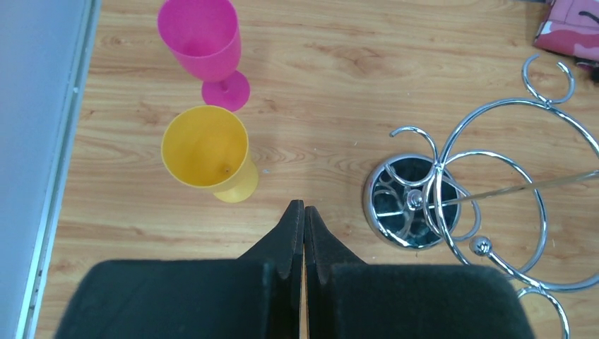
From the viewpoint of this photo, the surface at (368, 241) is 45.0 cm away.
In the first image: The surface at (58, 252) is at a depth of 41.7 cm.
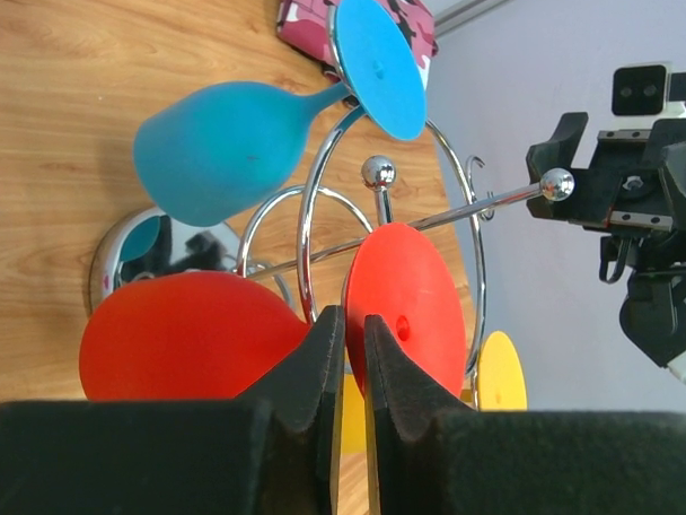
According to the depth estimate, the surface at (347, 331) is 14.1 cm from the camera.
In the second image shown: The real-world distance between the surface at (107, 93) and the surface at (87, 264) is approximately 14.1 cm.
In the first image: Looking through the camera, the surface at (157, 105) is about 46.6 cm away.
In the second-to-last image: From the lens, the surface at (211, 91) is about 47.1 cm away.
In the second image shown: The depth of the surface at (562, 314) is 82.2 cm.
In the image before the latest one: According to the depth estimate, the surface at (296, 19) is 51.1 cm from the camera.
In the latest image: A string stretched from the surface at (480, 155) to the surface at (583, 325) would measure 34.5 cm.
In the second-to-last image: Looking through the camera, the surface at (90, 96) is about 46.2 cm away.
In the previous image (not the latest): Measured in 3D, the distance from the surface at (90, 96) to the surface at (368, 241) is 47.5 cm.
